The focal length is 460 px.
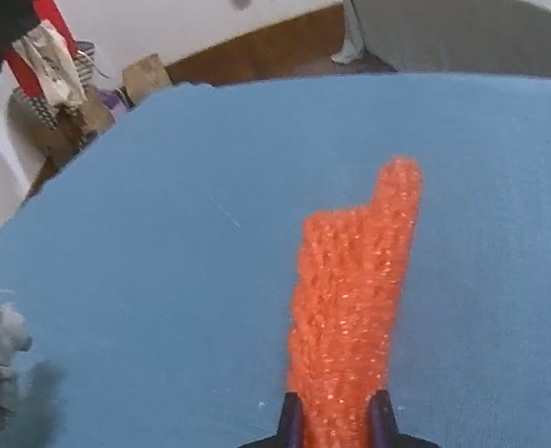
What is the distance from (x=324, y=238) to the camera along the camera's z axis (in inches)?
6.24

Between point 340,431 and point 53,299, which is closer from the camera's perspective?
point 340,431

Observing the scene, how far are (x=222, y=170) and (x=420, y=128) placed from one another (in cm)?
14.0

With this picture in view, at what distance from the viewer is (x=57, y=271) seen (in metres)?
0.31

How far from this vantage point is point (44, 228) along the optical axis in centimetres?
38.2

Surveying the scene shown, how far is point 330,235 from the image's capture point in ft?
0.52

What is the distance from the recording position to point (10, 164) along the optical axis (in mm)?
1568

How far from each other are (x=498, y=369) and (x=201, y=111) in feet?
1.23

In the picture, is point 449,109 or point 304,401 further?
point 449,109

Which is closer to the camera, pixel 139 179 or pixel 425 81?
pixel 425 81

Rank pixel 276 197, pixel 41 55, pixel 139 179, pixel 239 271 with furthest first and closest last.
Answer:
pixel 41 55
pixel 139 179
pixel 276 197
pixel 239 271

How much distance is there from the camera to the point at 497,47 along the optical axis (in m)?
0.86

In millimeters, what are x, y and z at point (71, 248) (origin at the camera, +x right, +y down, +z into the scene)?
(-158, 14, 327)

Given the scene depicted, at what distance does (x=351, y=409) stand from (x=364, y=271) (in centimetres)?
4.5

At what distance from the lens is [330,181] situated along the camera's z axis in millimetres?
266

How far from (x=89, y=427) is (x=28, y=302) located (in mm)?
148

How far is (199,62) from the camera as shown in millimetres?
2322

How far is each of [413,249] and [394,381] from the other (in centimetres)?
6.9

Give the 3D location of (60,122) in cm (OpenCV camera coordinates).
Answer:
(-84.6, -41.5, 161.4)

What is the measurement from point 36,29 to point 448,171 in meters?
1.61

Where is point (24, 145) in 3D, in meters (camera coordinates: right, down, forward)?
(-1.073, -0.363, 1.708)

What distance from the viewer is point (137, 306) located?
24.0 cm

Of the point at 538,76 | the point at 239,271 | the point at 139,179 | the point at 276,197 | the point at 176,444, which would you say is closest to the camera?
the point at 176,444
